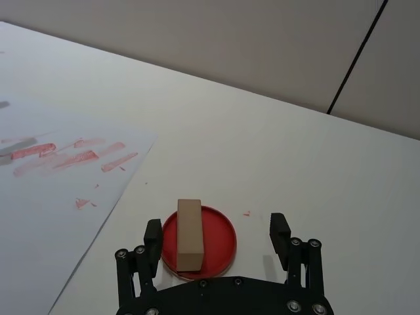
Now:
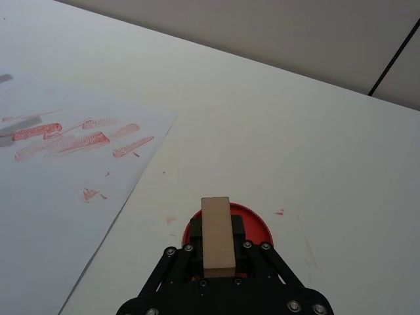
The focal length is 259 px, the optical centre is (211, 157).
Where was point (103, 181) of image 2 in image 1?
[93, 192]
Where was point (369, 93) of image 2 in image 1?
[328, 112]
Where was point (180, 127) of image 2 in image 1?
[161, 144]
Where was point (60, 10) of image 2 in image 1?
[52, 44]
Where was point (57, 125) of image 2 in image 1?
[51, 144]
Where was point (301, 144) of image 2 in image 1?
[266, 156]
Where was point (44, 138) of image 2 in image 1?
[40, 156]
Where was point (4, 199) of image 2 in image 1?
[5, 209]
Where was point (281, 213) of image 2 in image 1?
[248, 214]
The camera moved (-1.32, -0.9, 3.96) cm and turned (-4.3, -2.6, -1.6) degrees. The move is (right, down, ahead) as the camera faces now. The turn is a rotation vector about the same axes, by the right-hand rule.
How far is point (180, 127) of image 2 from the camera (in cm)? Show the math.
In image 1: (161, 144)
Lens distortion: small
Without the rotation = (161, 144) rotated by (4.3, 2.6, 1.6) degrees = (173, 123)
Shift in x = 173 - 180 = -7 px, too small to triangulate
Depth by eye ≈ 27.1 cm
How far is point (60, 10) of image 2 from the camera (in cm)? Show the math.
In image 1: (52, 44)
Lens distortion: small
Without the rotation = (52, 44) rotated by (4.3, 2.6, 1.6) degrees = (66, 19)
Shift in y = 19 - 10 = 9 px, too small to triangulate
Depth by eye ≈ 37.9 cm
